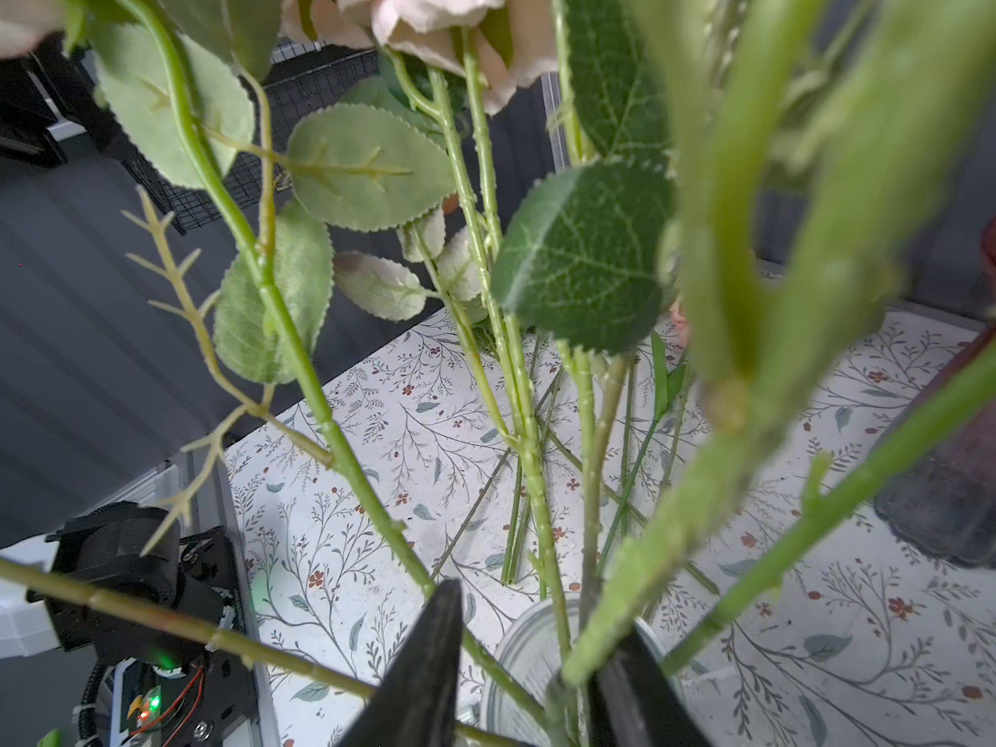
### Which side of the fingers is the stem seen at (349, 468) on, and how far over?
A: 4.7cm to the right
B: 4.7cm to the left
B

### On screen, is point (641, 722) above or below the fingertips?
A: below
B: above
A

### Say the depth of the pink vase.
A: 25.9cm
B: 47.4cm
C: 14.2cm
A

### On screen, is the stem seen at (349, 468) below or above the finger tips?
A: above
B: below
A

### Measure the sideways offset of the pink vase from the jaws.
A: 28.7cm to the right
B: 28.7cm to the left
A

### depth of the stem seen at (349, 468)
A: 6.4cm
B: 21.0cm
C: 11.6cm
C

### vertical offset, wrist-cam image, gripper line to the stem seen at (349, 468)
1.1cm up

